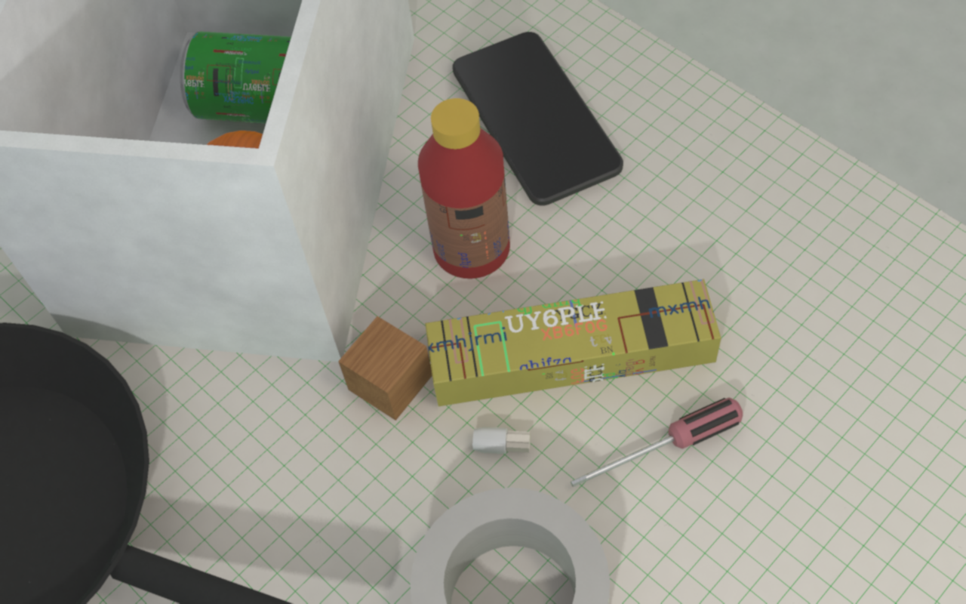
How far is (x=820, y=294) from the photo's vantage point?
0.826m

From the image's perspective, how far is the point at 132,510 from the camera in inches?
29.29

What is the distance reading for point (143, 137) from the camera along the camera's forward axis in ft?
3.019

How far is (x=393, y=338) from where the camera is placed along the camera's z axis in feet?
2.565

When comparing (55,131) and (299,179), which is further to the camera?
(55,131)

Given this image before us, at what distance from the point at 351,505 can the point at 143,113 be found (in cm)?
35.9

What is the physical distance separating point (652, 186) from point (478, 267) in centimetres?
14.8

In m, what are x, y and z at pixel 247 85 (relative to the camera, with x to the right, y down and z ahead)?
(-0.173, -0.159, 0.882)

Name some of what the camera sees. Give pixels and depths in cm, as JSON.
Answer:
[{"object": "plug", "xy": [500, 440], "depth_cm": 76.9}, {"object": "phone", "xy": [537, 118], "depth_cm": 91.1}]

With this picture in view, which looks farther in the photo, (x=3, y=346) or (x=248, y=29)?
(x=248, y=29)

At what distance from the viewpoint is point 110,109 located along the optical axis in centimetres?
86.1

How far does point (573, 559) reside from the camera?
69.0cm

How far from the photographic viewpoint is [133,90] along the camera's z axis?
0.897 metres

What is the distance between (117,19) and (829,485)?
0.586 meters

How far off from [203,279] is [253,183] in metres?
0.123

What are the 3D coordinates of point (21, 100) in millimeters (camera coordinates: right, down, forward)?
(-285, -124, 738)

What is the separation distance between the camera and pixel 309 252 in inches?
28.26

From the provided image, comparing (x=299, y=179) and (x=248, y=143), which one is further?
(x=248, y=143)
